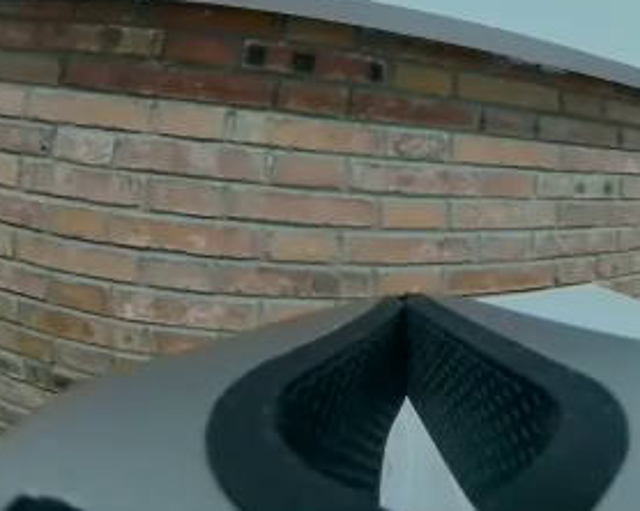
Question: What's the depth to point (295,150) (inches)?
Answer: 20.9 inches

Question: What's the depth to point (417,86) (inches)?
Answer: 20.2 inches

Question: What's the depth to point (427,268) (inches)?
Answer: 23.3 inches

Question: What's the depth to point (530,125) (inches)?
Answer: 21.3 inches

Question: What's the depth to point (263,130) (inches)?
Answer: 20.5 inches

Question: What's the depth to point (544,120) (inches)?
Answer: 21.3 inches

